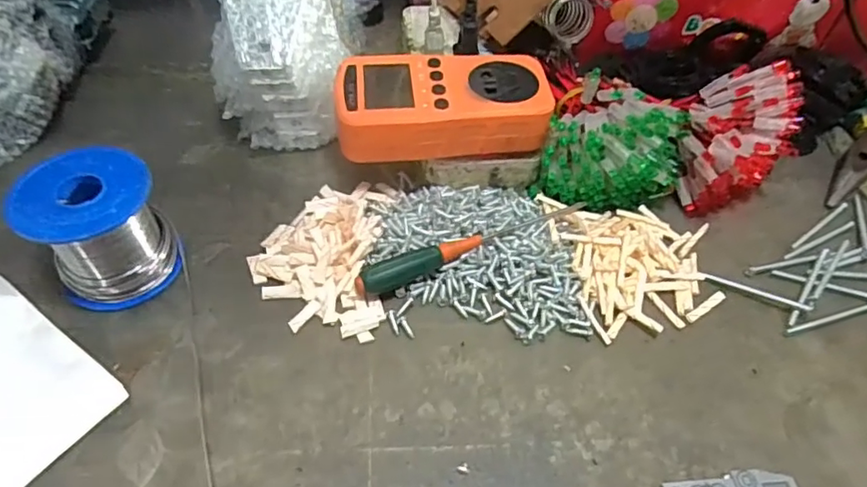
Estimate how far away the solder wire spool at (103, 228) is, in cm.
29.6
